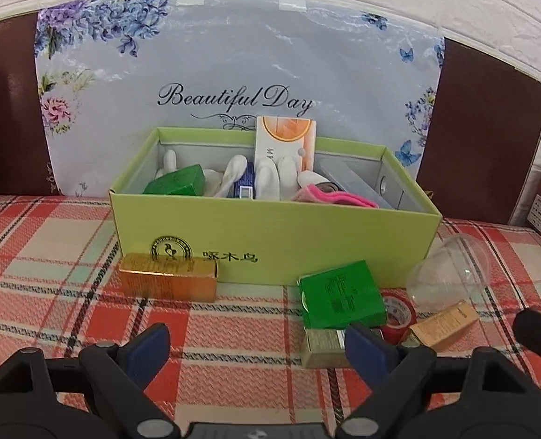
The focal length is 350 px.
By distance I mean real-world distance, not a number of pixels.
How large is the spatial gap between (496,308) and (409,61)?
294 mm

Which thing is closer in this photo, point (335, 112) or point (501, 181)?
point (335, 112)

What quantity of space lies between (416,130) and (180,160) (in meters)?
0.291

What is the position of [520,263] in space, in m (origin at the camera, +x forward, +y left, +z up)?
(0.375, -0.335, -0.052)

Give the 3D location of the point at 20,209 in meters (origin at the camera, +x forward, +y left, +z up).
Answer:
(0.367, 0.324, 0.018)

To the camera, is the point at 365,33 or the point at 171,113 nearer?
the point at 365,33

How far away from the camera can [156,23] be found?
314 mm

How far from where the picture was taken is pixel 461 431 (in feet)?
0.170

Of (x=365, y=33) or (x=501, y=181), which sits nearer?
(x=365, y=33)

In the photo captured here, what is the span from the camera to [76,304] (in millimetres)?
259

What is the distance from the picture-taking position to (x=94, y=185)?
414 millimetres

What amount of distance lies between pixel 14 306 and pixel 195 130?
0.269m

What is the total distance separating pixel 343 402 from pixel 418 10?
422 millimetres

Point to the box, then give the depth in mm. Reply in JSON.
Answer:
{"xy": [276, 226], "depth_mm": 271}

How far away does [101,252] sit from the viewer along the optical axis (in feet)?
1.042

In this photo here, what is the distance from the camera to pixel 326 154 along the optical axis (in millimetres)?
403

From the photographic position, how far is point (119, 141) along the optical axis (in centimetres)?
38.3

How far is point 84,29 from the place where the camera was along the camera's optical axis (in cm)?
30.5
